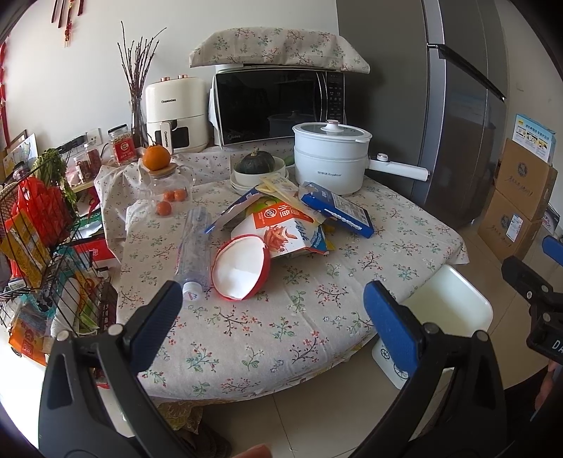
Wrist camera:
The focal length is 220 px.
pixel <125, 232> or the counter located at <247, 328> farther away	Pixel <125, 232>.
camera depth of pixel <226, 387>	22.7 centimetres.
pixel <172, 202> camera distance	62.0 centimetres.
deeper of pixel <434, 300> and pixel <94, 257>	Pixel <94, 257>.
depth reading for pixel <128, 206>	63.8 centimetres.
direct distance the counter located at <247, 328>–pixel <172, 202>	47.8 centimetres.
